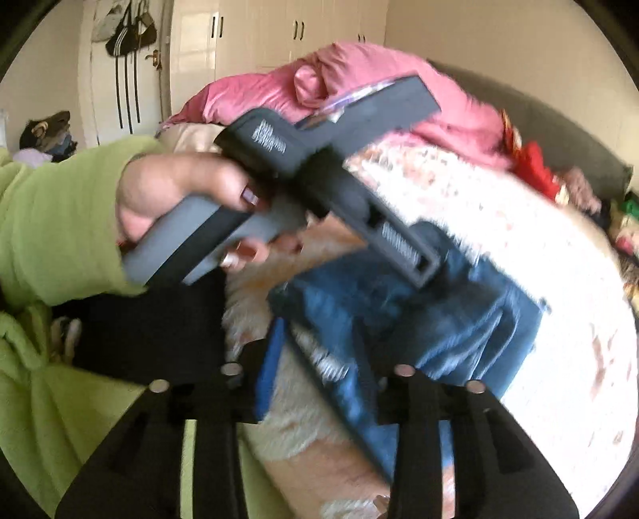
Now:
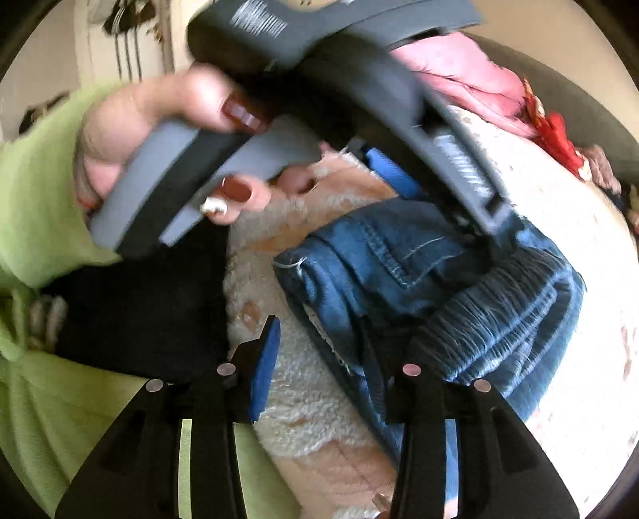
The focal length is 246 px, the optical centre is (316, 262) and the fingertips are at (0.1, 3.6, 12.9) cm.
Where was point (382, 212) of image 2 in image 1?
[352, 260]
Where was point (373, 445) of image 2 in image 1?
[350, 443]
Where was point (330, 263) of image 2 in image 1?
[313, 296]
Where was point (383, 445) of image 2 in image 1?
[358, 443]
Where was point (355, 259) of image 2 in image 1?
[332, 293]
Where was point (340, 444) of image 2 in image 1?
[323, 443]
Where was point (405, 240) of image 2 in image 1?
[369, 281]
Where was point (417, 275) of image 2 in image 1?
[380, 304]
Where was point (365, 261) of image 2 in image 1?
[340, 294]
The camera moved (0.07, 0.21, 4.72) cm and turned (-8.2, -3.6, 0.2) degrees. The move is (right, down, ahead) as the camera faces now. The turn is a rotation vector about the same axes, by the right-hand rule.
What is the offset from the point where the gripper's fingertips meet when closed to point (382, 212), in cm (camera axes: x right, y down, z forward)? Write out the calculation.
In image 1: (352, 260)
Lens distortion: too large to triangulate
Depth by eye ≈ 15.7 cm
Right of the camera ≈ 4.3 cm
Down from the camera ≈ -3.4 cm
From the fingertips = (right, down, depth) − fingertips = (4.3, -3.4, 15.7) − (0.1, 3.6, 12.9) = (4.2, -7.0, 2.8) cm
Between the fingers? no
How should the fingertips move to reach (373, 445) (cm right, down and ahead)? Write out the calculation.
In image 1: (350, 443)
Lens distortion: large, but it mostly cancels out here
Without the rotation = (350, 443) rotated by (8.2, 3.6, -0.2) degrees = (363, 395)
Shift in y = 395 − 445 = -50 px
Pixels from centre = 395 − 262 = 133 px
Depth = (focal length × move down − pixels from centre × move ahead) ÷ shift = (246 × 0.21 − 133 × 4.72) ÷ (-50) = (51.66 − 627.76) ÷ (-50) = -576.1 ÷ (-50) = 11.5 cm
Right of the camera ≈ 3.4 cm
Down from the camera ≈ 11.0 cm
From the fingertips = (right, down, depth) − fingertips = (3.4, 11.0, 11.5) − (0.1, 3.6, 12.9) = (3.3, 7.4, -1.4) cm
Between the fingers? no
